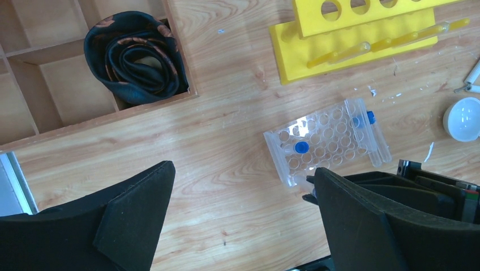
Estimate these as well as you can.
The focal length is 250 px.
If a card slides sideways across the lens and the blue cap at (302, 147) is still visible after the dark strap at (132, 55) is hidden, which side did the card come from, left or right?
Left.
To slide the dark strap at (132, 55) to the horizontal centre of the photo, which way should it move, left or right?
Right.
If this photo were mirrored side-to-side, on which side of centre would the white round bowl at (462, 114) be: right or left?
Left.
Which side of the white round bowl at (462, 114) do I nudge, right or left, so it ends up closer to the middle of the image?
Right.
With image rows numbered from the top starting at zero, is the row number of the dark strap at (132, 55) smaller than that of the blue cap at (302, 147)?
Yes.
